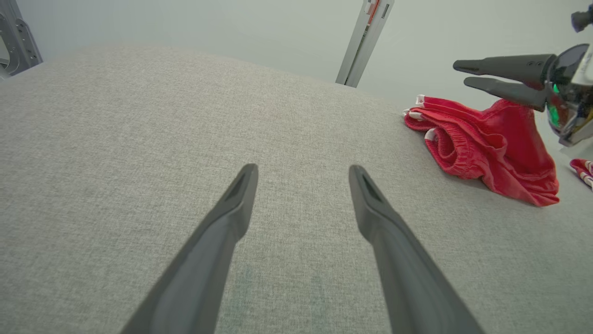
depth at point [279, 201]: 190 mm
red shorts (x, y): [486, 143]
